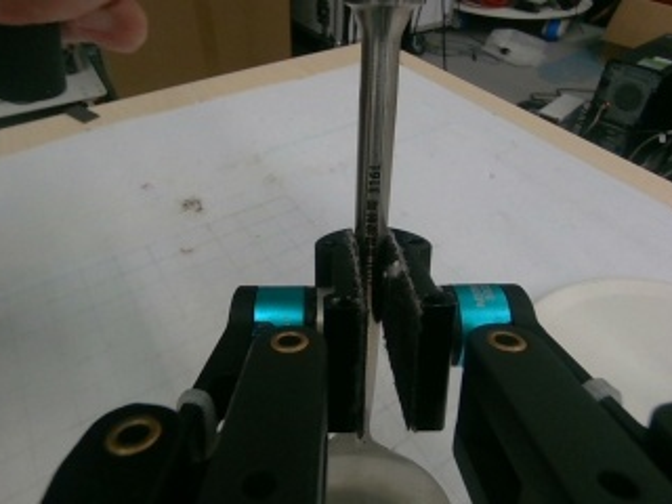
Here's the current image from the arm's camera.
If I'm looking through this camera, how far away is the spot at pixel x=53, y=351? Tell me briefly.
Maybe 26.8cm.
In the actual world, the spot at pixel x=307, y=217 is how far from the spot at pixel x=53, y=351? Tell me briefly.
Best guess: 19.8cm.
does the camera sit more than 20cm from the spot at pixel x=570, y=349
Yes
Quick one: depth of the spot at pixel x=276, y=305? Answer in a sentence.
I'd estimate 8.4cm.
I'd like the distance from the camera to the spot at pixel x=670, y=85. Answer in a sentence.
The camera is 139.0cm from the spot at pixel x=670, y=85.
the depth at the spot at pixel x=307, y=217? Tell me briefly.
Around 36.7cm.
